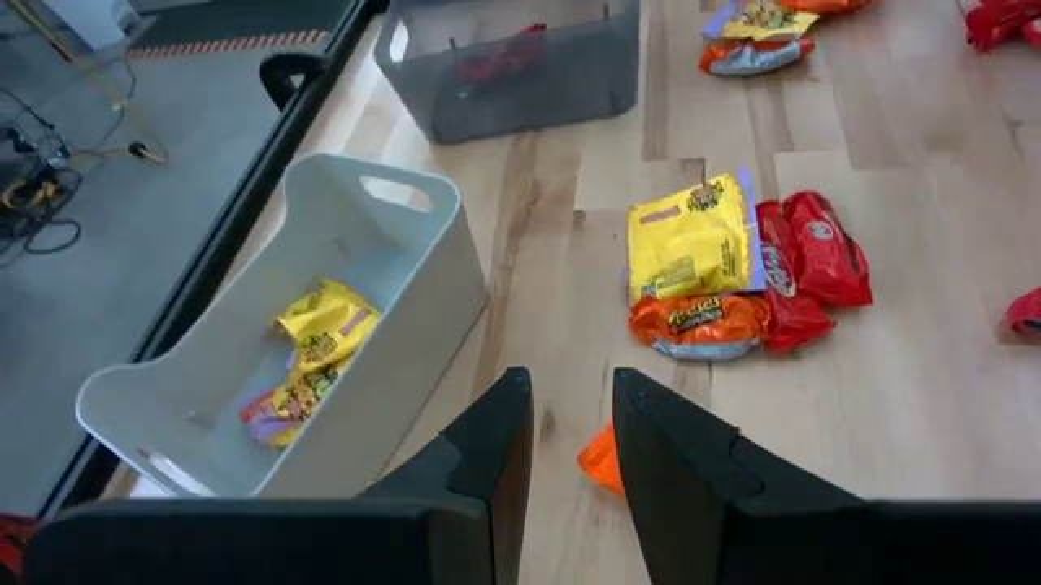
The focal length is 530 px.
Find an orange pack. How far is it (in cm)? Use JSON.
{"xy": [700, 327], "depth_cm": 27.4}
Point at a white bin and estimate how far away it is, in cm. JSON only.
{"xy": [156, 407], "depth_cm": 29.5}
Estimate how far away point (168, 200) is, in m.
2.126
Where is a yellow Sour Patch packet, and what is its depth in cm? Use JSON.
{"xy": [695, 257], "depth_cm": 28.6}
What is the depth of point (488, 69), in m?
0.375
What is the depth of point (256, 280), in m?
0.330
